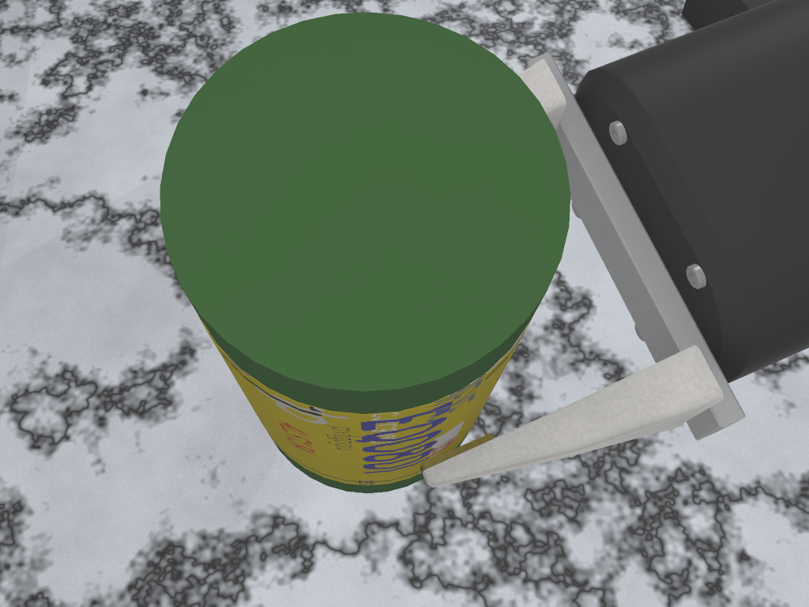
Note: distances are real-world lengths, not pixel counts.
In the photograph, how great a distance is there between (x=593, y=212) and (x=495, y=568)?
19.8 cm

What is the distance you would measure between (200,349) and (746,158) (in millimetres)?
285

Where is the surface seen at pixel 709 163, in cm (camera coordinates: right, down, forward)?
(6.0, -2.8, 19.4)

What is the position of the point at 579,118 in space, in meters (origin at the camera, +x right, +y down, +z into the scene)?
(0.039, -0.041, 0.217)

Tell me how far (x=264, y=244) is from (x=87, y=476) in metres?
0.300

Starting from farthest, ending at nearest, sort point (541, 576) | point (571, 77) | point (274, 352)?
point (571, 77) > point (541, 576) > point (274, 352)

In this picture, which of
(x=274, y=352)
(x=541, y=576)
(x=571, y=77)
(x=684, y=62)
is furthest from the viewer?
(x=571, y=77)

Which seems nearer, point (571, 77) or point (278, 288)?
point (278, 288)

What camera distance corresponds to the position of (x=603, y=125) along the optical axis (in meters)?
0.210

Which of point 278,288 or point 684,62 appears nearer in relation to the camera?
point 278,288

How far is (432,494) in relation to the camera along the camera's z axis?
0.391 metres

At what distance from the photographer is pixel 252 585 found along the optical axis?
37.2 cm

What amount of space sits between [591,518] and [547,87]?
223 millimetres

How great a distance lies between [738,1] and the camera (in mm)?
492

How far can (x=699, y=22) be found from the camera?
20.85 inches

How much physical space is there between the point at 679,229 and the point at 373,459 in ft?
0.249

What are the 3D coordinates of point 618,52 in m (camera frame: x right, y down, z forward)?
(0.115, -0.135, 0.527)

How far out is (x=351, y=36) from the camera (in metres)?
0.137

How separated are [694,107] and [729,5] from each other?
34.0cm

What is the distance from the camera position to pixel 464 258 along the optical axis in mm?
128

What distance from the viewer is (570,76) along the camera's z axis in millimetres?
517

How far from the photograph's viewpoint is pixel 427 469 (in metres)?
0.198
